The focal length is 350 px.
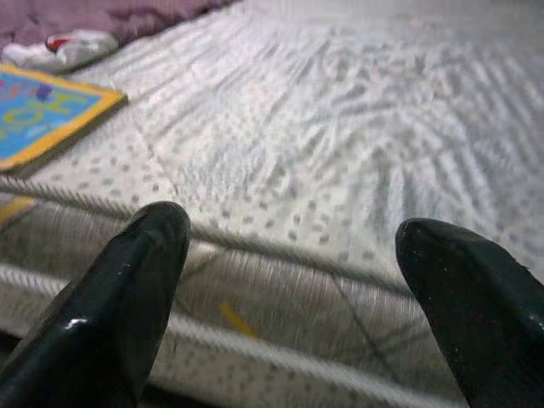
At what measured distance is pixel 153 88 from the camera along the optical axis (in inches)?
16.79

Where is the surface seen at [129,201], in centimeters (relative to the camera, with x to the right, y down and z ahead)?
(-11.1, -0.3, 26.6)

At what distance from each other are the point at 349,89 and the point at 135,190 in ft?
1.042

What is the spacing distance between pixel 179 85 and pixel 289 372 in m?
0.357

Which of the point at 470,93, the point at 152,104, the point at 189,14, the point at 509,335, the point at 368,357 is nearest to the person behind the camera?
the point at 509,335

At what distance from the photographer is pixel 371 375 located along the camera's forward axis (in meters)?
0.230

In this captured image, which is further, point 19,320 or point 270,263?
point 19,320

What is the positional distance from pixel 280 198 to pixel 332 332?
110 mm

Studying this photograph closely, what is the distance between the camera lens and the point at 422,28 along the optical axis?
75.4 cm

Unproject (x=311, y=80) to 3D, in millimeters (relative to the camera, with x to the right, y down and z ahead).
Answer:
(54, -173, 476)

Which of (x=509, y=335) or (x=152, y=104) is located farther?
(x=152, y=104)

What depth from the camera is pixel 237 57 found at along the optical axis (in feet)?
1.741

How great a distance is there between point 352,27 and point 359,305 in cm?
66.6

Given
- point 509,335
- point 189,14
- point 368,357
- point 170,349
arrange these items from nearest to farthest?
point 509,335
point 368,357
point 170,349
point 189,14

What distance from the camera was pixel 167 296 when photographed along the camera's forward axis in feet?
0.275

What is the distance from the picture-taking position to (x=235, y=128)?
36.1cm

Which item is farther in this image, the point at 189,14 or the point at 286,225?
the point at 189,14

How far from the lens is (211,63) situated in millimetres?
505

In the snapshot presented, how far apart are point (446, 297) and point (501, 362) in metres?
0.018

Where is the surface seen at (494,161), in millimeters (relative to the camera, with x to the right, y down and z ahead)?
(223, -43, 343)

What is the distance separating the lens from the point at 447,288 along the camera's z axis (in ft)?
0.251

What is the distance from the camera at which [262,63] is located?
51.8cm

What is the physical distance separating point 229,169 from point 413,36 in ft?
1.946
